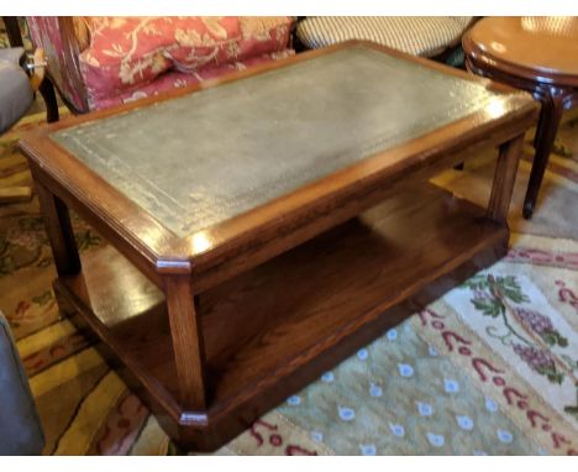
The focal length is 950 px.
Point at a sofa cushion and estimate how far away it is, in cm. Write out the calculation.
Location: (171, 48)
Endpoints: (79, 61), (289, 29)
Apparent size = √((289 - 79)² + (61 - 29)²) = 212 px
Real size ≈ 58.6 cm
Depth = focal length · real size / apparent size = 950 · 58.6 / 212 = 262.6 cm
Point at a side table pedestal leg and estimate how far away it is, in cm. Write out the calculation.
Location: (542, 148)
Endpoints: (526, 219), (553, 96)
Apparent size = √((553 - 526)² + (219 - 96)²) = 126 px
Real size ≈ 33.0 cm
Depth = focal length · real size / apparent size = 950 · 33.0 / 126 = 248.8 cm
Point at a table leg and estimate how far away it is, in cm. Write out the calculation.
Location: (187, 341)
Endpoints: (177, 276), (195, 408)
Apparent size = √((195 - 177)² + (408 - 276)²) = 133 px
Real size ≈ 25.9 cm
Depth = focal length · real size / apparent size = 950 · 25.9 / 133 = 185.0 cm
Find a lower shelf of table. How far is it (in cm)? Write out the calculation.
Location: (289, 303)
Endpoints: (115, 355), (504, 236)
Apparent size = √((504 - 115)² + (355 - 236)²) = 407 px
Real size ≈ 93.9 cm
Depth = focal length · real size / apparent size = 950 · 93.9 / 407 = 219.2 cm
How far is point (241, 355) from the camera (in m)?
2.044
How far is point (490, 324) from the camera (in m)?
2.278
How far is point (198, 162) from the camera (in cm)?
198.1
